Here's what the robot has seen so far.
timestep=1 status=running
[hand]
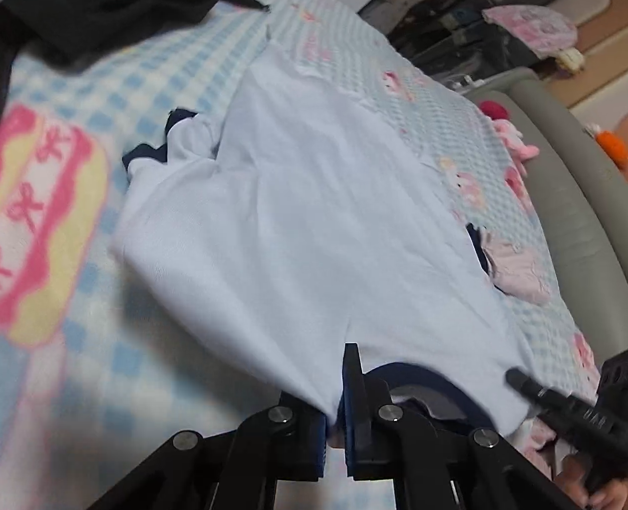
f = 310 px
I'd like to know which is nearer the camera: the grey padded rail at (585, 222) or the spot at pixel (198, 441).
the spot at pixel (198, 441)
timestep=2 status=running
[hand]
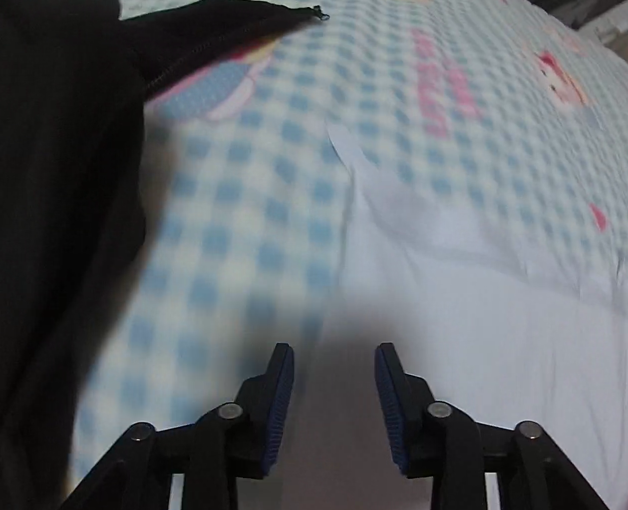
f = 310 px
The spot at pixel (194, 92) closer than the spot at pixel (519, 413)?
no
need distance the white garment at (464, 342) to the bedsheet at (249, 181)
14.4 cm
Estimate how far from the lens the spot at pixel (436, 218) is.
17.5 cm
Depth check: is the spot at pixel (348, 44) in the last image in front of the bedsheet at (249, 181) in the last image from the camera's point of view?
no
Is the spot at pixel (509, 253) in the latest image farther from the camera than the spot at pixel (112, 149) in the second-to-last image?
yes
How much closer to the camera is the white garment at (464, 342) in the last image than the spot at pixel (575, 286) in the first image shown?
55.1 cm
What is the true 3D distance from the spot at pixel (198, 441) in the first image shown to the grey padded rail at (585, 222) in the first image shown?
119.2 cm
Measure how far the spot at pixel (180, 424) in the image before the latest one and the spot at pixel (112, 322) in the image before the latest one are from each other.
5.2 cm
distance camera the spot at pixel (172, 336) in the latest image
12.3 cm
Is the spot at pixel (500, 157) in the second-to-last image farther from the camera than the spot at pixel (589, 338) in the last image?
yes
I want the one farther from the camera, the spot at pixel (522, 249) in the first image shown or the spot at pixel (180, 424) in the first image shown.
the spot at pixel (522, 249) in the first image shown
